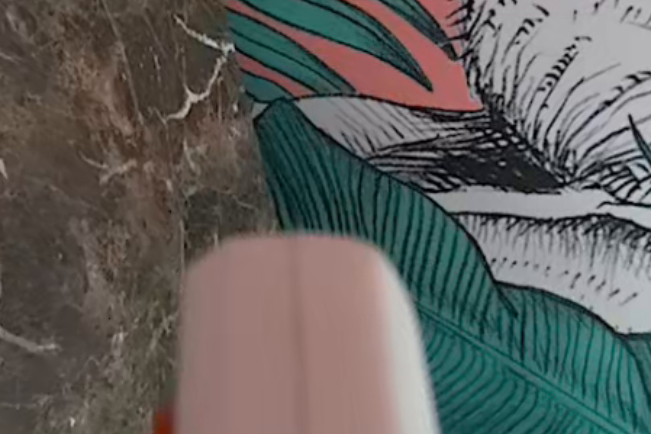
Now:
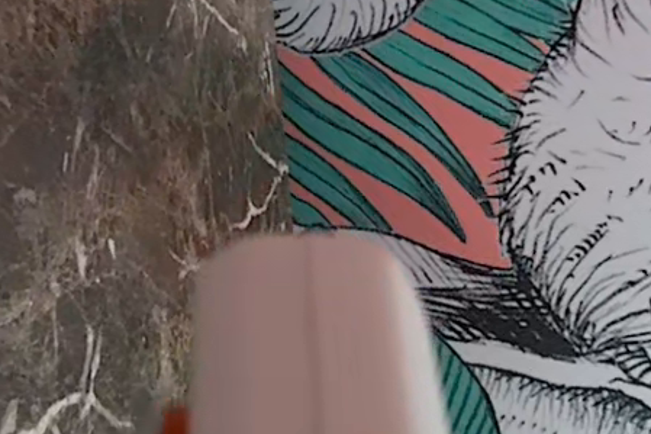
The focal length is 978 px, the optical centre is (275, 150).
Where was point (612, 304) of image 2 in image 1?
[590, 127]
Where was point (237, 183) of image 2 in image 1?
[166, 72]
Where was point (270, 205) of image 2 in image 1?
[215, 88]
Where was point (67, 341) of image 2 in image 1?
out of view
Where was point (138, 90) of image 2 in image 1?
out of view
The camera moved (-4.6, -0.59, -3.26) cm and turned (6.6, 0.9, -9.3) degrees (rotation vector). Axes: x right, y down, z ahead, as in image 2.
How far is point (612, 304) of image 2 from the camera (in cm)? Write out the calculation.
Same point in image 1: (590, 127)
Lens distortion: small, but non-square pixels can throw off triangulation
Depth ≈ 76.7 cm
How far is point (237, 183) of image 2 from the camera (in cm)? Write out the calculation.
Same point in image 1: (166, 72)
Lens distortion: small
Without the rotation = (166, 72) rotated by (-6.6, -0.9, 9.3) degrees = (156, 167)
Disparity in x = 156 - 237 = -81 px
Pixels from centre = 156 - 275 = -119 px
Depth = (focal length * move right - pixels from centre * move ahead) / disparity = (978 * (-4.6) - (-119) * (-3.26)) / (-81) = (-4498.8 - 387.94) / (-81) = -4886.74 / (-81) = 60.3 cm
